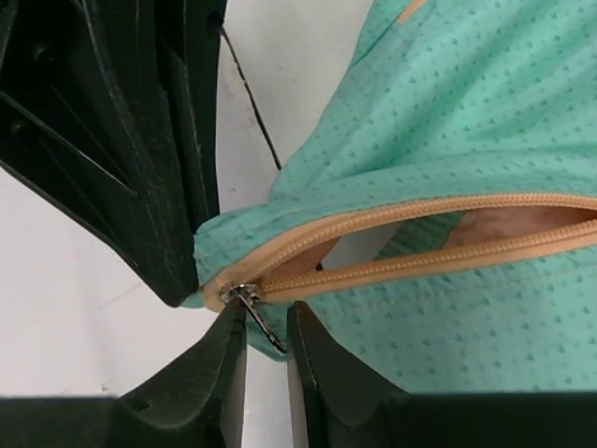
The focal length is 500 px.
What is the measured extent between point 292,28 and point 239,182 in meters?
0.096

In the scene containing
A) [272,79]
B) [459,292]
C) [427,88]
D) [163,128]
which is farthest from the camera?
[272,79]

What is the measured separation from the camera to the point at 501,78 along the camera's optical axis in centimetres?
21.6

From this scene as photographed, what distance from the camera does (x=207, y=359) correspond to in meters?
0.098

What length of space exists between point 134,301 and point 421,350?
7.44 inches

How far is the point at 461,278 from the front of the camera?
0.570 feet

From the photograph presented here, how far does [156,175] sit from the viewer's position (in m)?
0.145

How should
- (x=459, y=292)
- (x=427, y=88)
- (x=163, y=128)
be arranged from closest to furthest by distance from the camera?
(x=163, y=128)
(x=459, y=292)
(x=427, y=88)

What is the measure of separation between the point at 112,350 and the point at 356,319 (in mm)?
188

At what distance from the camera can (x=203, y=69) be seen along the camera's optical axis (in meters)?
0.147

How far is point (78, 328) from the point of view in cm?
31.6

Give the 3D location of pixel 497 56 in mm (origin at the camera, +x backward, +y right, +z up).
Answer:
(-215, 81, 69)

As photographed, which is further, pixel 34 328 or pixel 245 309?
pixel 34 328

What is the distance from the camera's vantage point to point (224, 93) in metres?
0.310

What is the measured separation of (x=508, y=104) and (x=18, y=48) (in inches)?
7.08

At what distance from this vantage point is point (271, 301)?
162 millimetres

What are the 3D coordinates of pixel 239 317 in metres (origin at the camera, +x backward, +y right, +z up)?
(-0.129, -0.015, -0.024)

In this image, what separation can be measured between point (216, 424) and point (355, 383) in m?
0.028

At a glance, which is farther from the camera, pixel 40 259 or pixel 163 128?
pixel 40 259

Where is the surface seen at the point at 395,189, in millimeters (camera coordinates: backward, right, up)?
(-176, 33, 12)

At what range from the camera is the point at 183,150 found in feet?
0.498

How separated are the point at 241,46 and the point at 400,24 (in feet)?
0.379

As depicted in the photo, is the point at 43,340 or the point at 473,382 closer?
the point at 473,382
